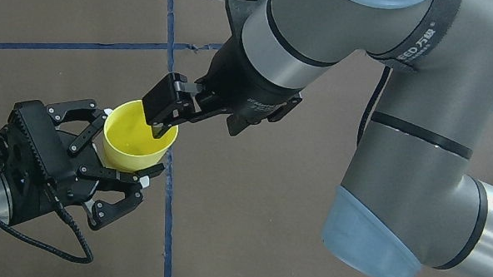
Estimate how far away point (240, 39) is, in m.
0.487
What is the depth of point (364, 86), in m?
0.878
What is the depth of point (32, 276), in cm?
77.4
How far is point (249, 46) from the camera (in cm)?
45.9
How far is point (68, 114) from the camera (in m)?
0.630
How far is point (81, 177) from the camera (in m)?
0.599
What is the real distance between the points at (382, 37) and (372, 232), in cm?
13.5
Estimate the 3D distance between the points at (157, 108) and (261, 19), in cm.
13.8
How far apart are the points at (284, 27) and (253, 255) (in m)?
0.445
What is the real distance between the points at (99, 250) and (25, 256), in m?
0.101
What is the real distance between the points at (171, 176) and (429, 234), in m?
0.456
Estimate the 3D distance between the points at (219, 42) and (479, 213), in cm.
54.4
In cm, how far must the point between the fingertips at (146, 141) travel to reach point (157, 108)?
13.9
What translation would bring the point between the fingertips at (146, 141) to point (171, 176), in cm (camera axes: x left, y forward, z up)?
-2.4, 15.6, -5.6
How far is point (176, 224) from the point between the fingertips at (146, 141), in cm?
18.0
